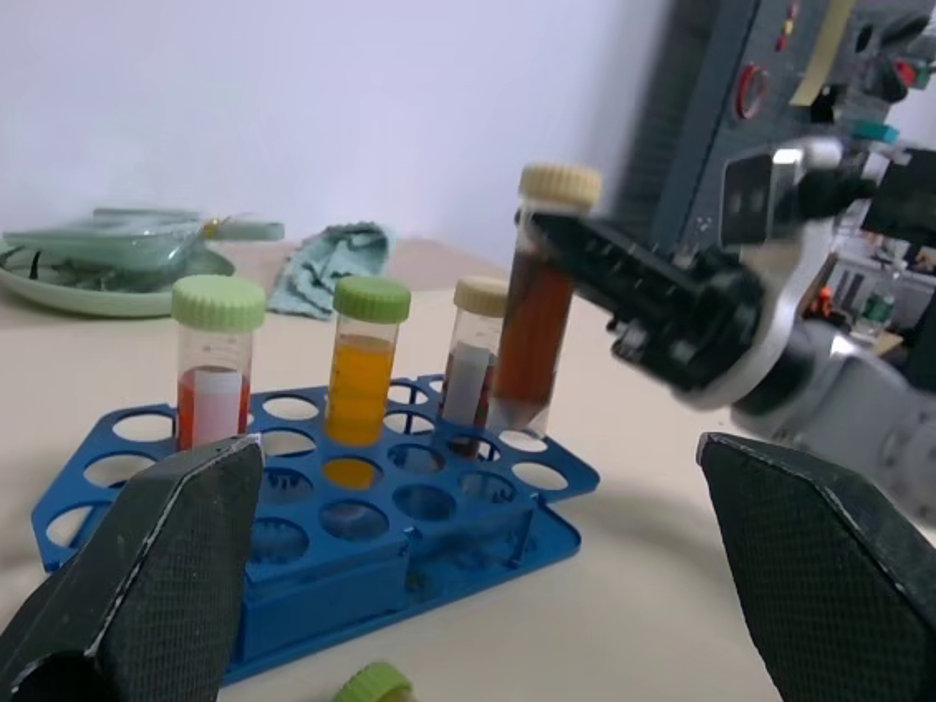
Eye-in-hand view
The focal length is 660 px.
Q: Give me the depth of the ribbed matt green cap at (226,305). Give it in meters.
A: Looks like 0.236 m.
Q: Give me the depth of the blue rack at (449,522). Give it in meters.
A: Looks like 0.268 m.
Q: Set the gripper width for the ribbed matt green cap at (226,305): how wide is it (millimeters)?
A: Something like 33 mm.
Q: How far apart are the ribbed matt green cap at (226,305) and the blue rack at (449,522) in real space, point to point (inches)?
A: Just about 4.8 in.
